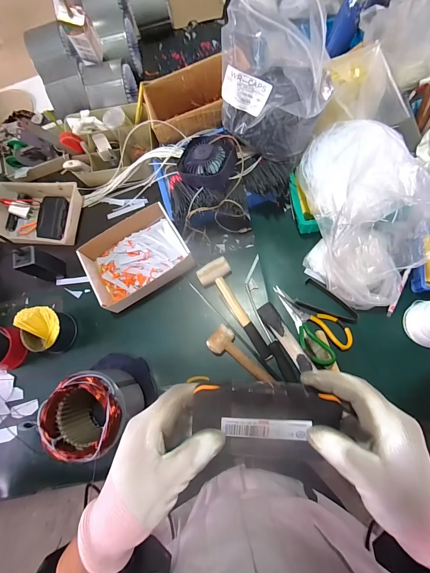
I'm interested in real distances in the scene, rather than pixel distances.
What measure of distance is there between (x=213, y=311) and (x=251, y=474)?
340 millimetres

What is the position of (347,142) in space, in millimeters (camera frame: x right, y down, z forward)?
(260, -283, 587)

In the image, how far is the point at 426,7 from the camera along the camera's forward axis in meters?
0.591

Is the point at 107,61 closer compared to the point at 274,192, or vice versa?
the point at 274,192

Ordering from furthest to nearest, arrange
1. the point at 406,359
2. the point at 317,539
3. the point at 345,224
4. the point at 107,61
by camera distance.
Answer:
the point at 107,61 → the point at 406,359 → the point at 345,224 → the point at 317,539

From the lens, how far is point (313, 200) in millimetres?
634

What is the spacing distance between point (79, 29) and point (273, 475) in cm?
101.0

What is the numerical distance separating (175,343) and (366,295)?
44.8 centimetres

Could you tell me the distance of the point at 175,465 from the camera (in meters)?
0.245

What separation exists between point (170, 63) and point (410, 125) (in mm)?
733

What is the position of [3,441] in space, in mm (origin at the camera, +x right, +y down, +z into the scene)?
(-516, 376, 738)

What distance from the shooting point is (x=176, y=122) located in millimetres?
738

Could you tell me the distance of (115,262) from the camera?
777mm

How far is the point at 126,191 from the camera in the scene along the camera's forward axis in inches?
32.96

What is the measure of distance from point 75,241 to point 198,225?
14.02 inches

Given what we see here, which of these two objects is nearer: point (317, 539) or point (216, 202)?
point (317, 539)

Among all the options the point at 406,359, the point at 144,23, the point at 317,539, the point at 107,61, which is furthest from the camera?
the point at 144,23

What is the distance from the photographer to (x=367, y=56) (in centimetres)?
61.0

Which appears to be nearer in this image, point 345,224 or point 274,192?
point 345,224

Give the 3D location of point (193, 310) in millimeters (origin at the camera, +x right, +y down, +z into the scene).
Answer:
(-55, 58, 750)

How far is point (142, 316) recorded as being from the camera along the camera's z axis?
760 millimetres

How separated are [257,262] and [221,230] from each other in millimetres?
126

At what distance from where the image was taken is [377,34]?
27.93 inches
